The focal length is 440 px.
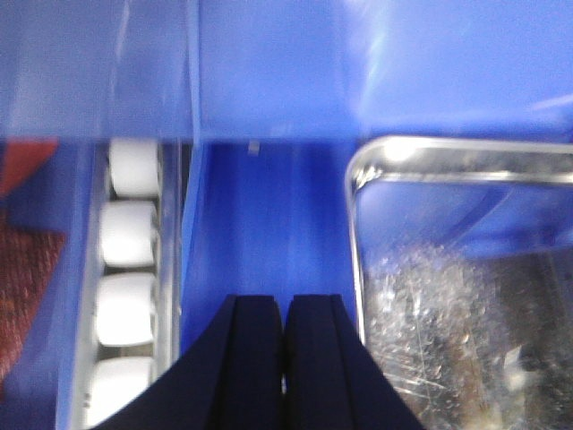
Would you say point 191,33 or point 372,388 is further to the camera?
point 191,33

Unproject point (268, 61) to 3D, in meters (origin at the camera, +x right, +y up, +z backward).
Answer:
(-0.004, 0.066, -0.218)

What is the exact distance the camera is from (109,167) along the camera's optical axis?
0.966 ft

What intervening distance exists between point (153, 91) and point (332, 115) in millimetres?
101

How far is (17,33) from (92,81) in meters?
0.036

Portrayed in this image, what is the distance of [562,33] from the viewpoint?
0.768ft

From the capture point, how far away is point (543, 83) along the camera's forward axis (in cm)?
25.6

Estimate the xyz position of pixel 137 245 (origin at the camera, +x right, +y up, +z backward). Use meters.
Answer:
(-0.079, -0.029, -0.255)

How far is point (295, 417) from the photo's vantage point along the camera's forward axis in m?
0.076

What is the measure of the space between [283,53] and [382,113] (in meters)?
0.079

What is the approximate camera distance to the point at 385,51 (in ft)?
0.789

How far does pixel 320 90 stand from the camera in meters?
0.244

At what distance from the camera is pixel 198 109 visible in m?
0.220

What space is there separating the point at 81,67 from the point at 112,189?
9.4 cm

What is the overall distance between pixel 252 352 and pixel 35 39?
0.185 meters

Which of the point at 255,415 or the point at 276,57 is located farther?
the point at 276,57

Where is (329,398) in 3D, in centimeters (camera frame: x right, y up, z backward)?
(1.0, -3.6, -8.0)

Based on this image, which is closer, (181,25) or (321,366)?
(321,366)

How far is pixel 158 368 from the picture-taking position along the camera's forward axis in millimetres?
223

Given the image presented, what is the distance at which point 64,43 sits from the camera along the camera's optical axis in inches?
8.11

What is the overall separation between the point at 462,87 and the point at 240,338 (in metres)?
0.221
